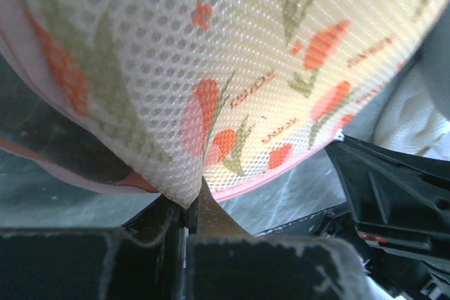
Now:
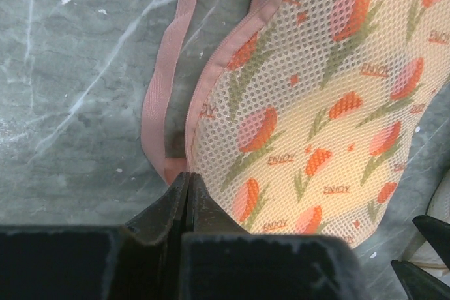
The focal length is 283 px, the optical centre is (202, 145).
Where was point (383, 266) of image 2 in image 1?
[333, 180]
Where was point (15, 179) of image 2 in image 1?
out of view
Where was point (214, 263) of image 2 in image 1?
on the gripper
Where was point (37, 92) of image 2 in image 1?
out of view
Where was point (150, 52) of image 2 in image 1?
out of view
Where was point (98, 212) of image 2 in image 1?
out of view
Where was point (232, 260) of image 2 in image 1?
on the gripper
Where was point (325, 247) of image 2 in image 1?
on the gripper
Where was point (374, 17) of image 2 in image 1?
out of view
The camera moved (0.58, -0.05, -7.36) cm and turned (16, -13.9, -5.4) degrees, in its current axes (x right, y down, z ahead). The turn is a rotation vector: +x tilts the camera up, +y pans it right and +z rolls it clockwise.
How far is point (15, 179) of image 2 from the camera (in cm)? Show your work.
Match in image 1: out of view, so can't triangulate
Depth ≈ 16.0 cm
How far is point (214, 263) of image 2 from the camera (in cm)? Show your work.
Match in image 1: it moves with the camera, so can't triangulate
Depth ≈ 3.1 cm
